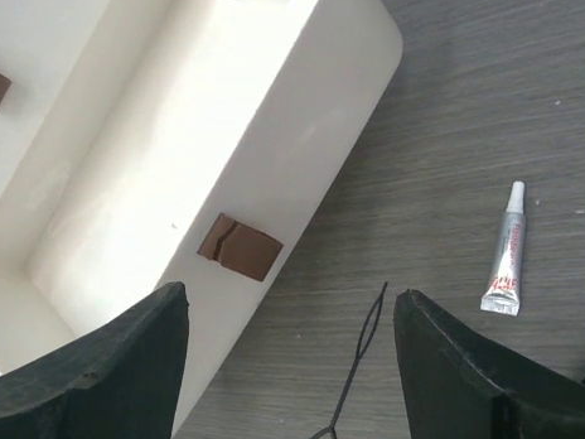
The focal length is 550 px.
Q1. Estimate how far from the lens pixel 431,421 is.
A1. 10.7 cm.

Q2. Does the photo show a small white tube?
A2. Yes.

